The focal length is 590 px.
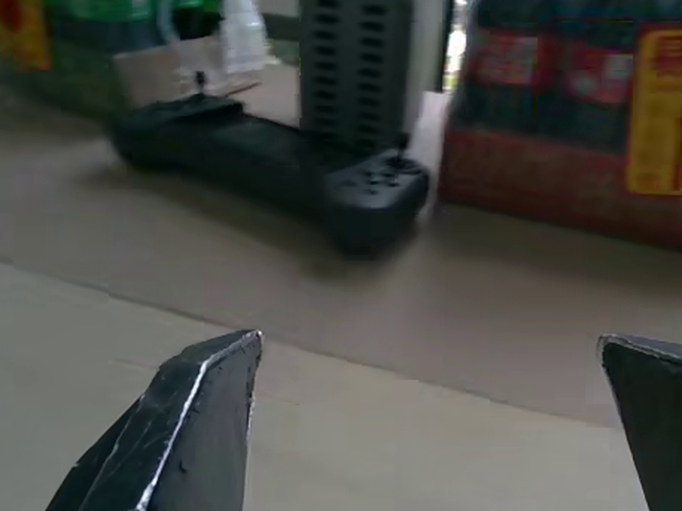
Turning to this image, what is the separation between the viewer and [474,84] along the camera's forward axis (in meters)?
0.34

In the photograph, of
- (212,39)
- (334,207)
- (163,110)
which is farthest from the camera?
(212,39)

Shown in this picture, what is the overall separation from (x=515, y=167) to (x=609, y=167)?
54 millimetres

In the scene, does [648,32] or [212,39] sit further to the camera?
[212,39]

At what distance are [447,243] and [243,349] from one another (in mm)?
245

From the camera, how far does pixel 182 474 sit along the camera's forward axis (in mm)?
68

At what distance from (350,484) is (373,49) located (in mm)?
268

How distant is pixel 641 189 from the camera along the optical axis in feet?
1.06

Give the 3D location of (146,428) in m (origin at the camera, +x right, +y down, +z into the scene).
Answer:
(-0.022, 0.020, 0.069)

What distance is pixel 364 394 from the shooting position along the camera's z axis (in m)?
0.23

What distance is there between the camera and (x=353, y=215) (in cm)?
31.0

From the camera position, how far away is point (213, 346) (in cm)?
9.1

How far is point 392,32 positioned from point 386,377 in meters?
0.22

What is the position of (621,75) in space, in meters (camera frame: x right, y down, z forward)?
(0.151, -0.097, 0.304)

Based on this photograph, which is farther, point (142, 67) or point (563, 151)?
point (142, 67)

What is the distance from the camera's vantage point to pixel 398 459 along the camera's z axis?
205 millimetres

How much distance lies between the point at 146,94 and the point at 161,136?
93mm

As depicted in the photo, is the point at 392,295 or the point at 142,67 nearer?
the point at 392,295

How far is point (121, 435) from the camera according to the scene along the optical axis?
0.07 m

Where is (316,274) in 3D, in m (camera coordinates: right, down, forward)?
(-0.012, 0.010, 0.299)

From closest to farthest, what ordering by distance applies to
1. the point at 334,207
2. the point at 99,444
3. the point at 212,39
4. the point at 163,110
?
1. the point at 99,444
2. the point at 334,207
3. the point at 163,110
4. the point at 212,39

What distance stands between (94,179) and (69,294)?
127 millimetres

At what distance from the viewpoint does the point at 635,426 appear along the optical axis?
9.0 cm
